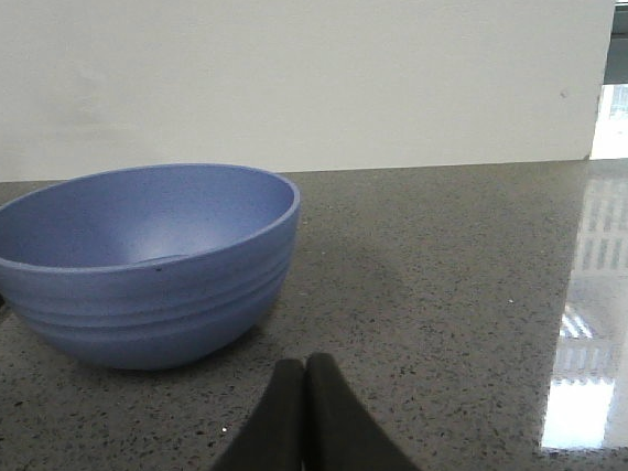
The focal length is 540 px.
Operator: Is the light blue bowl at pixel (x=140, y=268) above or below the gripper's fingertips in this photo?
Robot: Above
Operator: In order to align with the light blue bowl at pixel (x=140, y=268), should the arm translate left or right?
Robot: Left
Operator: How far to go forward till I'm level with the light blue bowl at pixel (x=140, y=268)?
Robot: 8.5cm
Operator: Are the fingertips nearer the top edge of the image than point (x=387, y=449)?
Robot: Yes
